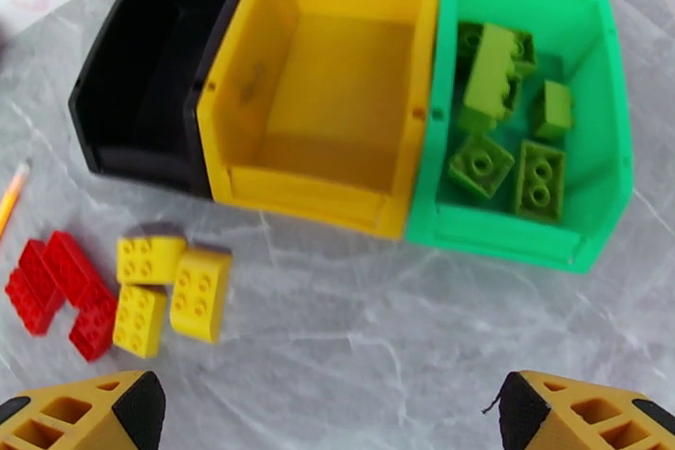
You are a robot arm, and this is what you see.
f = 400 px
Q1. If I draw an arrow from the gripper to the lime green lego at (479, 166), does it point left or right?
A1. Right.

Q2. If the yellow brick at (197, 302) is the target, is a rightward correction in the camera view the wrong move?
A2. Yes.

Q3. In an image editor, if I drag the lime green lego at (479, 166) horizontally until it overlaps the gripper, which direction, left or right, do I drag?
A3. Left.

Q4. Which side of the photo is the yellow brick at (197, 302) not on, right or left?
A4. Right.

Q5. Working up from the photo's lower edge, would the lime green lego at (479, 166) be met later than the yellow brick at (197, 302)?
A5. Yes.

